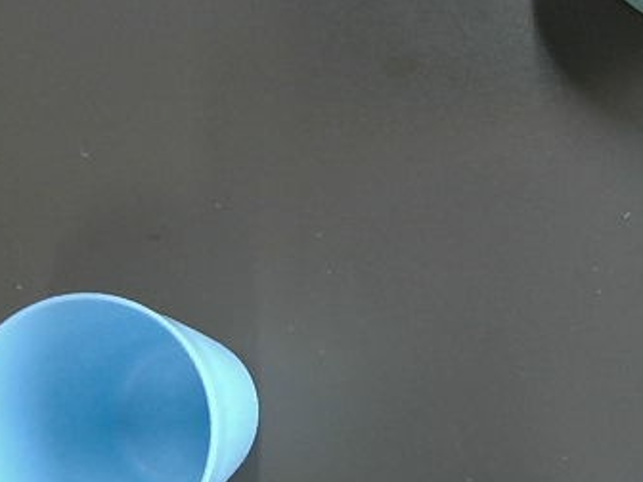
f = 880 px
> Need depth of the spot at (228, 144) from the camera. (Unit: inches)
~13.7 in
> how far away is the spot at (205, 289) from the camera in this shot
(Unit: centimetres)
~34.1 cm
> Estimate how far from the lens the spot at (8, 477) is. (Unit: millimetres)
~280 mm
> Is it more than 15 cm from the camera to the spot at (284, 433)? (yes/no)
yes
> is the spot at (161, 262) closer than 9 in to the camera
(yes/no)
no
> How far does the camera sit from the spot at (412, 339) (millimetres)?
~323 mm
